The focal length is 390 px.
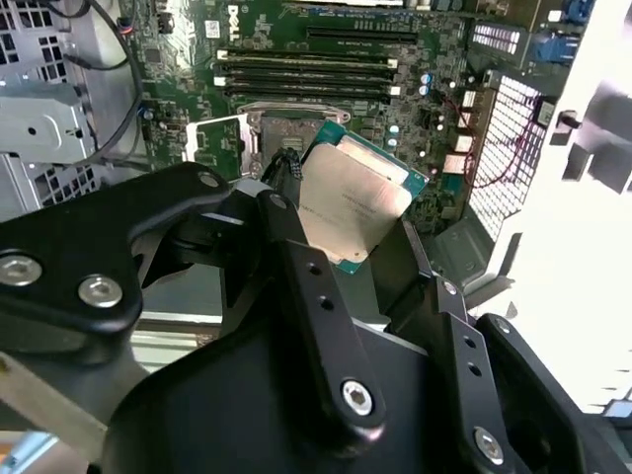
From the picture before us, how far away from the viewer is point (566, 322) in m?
0.505

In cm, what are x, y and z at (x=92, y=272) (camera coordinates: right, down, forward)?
(-3.9, 0.7, 6.7)

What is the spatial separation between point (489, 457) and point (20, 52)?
38.5cm

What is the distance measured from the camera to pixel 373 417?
0.062 meters

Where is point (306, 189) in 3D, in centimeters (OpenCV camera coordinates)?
(-0.3, -1.7, 15.0)

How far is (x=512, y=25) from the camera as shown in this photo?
0.794 ft

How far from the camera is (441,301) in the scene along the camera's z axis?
11.3 cm

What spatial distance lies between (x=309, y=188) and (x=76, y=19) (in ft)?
1.056

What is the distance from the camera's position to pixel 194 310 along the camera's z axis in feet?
0.951

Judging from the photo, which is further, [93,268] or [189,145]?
[189,145]

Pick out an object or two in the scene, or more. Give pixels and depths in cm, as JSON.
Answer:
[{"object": "cpu", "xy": [351, 202], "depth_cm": 15.2}]

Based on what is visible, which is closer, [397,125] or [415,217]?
[397,125]

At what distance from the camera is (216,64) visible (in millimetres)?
320

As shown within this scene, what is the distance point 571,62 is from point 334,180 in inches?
5.66

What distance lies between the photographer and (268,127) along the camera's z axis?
1.183 ft

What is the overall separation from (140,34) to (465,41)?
271 mm

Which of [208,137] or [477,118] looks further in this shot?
[208,137]

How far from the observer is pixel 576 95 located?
19.8 centimetres
